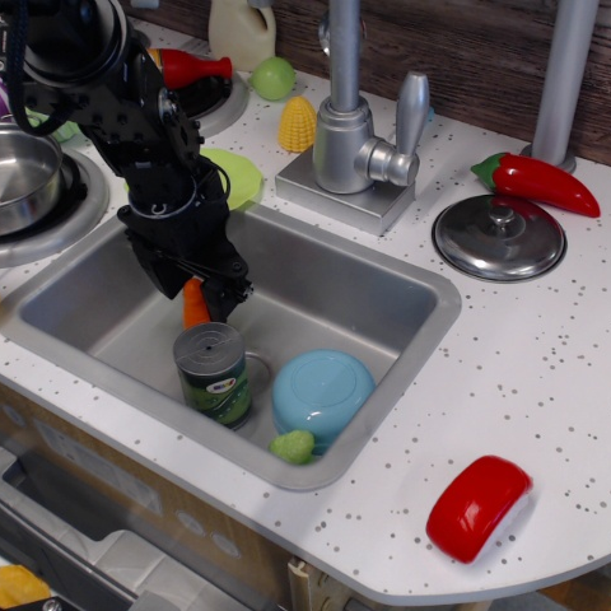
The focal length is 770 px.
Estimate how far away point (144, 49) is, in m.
0.368
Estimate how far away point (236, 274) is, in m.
0.475
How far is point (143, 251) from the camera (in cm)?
50.9
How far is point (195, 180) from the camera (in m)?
0.458
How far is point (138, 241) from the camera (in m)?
0.510
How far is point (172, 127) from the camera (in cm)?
39.7
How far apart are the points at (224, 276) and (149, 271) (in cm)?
7.0
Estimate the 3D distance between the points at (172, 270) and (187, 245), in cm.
7.2
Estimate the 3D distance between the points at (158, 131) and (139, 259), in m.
0.147
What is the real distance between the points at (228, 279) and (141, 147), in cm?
10.3
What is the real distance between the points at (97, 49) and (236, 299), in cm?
24.1
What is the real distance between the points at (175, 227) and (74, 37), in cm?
17.2
